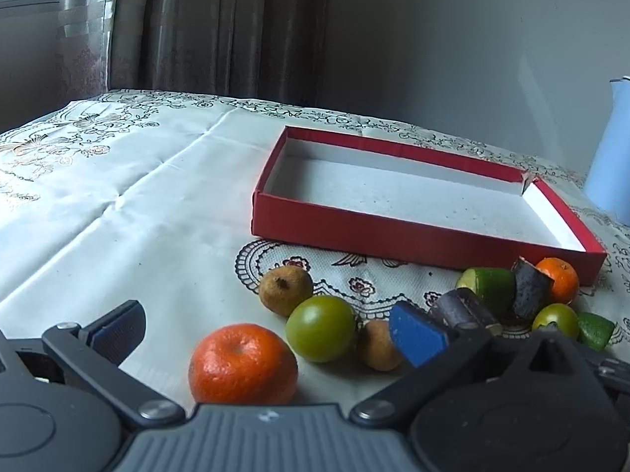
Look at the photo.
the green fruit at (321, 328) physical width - 3.3 cm
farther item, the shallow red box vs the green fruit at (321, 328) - The shallow red box
